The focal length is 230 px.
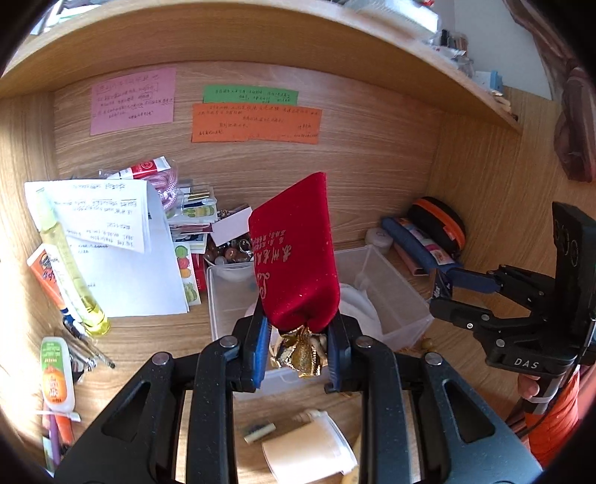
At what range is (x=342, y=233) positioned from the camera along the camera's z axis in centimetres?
49.4

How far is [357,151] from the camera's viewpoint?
1.309 feet

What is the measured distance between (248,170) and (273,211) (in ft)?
0.932

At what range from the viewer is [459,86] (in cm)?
16.1

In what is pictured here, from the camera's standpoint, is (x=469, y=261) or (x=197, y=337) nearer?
(x=197, y=337)

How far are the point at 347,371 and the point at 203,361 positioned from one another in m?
0.048

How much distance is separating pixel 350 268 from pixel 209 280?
0.222 m

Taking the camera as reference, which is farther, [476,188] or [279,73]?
[476,188]

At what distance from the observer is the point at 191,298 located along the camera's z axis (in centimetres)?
29.8

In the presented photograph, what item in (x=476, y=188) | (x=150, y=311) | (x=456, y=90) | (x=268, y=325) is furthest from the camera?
(x=476, y=188)

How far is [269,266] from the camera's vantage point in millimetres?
92

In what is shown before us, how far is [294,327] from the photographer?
9.3 centimetres

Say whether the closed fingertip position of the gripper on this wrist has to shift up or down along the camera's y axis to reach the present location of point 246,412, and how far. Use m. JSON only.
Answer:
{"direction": "down", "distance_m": 0.149}

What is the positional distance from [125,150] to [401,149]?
51.7 centimetres

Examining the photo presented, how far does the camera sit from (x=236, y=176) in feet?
1.153

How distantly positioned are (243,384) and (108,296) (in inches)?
11.94

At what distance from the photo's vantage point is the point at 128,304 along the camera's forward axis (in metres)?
0.251

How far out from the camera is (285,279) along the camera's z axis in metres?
0.087

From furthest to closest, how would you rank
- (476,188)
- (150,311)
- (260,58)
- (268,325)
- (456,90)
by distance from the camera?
(476,188) → (150,311) → (260,58) → (456,90) → (268,325)

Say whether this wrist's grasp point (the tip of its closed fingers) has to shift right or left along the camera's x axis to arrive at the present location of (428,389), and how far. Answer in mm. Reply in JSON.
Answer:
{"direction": "right", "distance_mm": 40}

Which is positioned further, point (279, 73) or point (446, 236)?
point (446, 236)

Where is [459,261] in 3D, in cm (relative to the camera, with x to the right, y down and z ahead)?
(36.7, 4.8, 42.4)

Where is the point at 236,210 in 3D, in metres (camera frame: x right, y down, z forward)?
(-0.094, -0.047, 0.341)

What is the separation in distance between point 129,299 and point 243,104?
0.326m

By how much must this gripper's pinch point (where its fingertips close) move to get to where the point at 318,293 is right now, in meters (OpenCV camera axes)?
(0.008, -0.015, -0.048)

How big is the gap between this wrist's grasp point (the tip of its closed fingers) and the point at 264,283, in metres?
0.044

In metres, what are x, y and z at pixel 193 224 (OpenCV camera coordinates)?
(-0.125, -0.019, 0.254)
